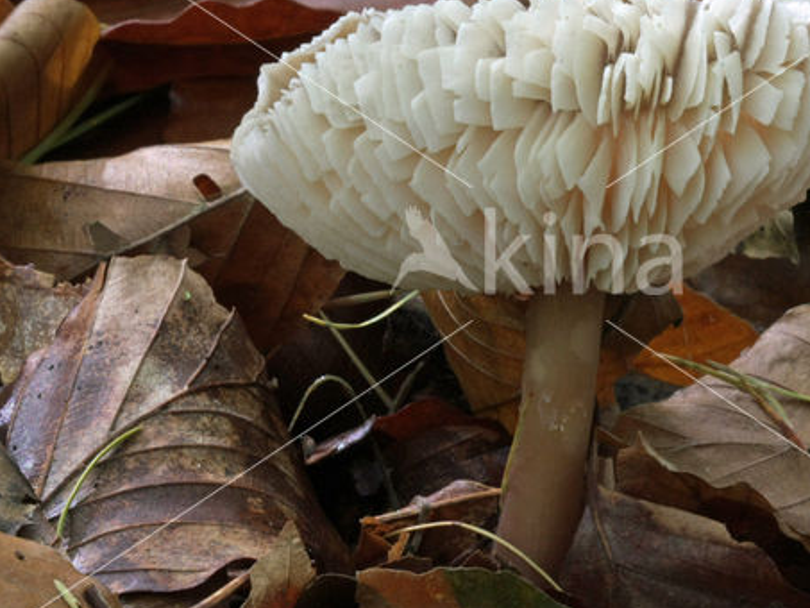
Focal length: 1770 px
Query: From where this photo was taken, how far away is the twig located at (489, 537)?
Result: 0.227 m.
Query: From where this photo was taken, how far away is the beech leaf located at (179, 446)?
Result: 0.223 m.
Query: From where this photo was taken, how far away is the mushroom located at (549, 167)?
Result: 0.193 m.
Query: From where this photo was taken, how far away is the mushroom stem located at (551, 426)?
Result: 0.225 m.
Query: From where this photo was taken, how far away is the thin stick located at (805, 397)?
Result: 0.238 m.
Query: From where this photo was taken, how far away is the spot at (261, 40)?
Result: 0.295 m.
